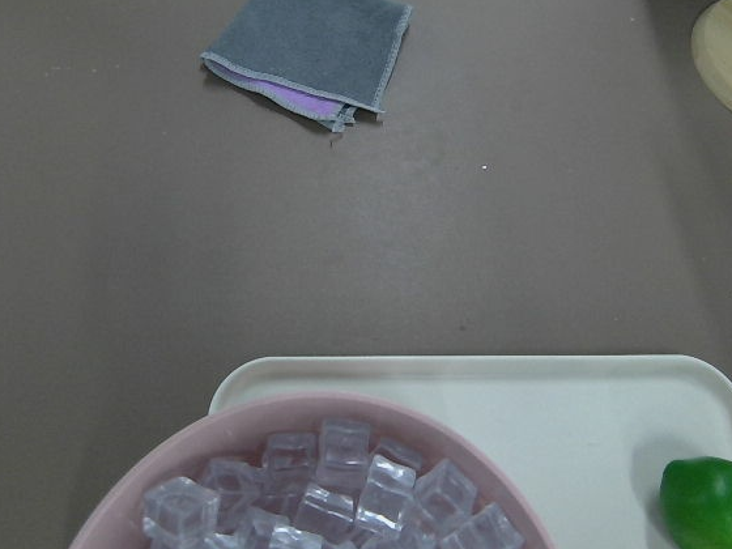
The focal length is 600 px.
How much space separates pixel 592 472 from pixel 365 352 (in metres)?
0.146

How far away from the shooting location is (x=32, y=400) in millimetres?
341

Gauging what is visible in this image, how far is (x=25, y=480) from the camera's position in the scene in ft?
1.063

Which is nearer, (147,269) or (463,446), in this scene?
(463,446)

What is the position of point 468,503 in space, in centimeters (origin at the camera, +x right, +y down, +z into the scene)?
(4.3, 9.7, 25.7)

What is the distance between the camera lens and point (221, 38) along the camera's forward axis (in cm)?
44.3

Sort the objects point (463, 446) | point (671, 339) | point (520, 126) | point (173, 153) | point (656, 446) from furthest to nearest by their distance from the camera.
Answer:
point (520, 126) → point (173, 153) → point (671, 339) → point (656, 446) → point (463, 446)

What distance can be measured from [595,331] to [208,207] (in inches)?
10.33

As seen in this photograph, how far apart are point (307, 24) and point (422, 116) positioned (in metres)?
0.116

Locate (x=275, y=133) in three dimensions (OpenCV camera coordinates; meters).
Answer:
(-0.064, -0.100, 0.427)

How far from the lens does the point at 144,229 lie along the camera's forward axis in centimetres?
39.0

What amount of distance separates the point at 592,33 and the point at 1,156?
0.453 m

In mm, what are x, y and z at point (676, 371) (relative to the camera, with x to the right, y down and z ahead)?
(189, 59, 370)

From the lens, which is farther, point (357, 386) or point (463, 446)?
point (357, 386)

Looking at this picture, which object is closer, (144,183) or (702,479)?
(702,479)

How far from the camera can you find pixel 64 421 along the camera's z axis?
33.8 cm

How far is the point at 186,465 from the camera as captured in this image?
0.845ft

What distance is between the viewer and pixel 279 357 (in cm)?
36.2

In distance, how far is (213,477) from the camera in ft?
0.870

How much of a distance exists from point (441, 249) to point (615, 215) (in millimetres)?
127

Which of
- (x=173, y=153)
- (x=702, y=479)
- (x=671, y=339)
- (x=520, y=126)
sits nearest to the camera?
(x=702, y=479)

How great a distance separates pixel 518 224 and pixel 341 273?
126 millimetres

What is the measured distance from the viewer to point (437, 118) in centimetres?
44.3
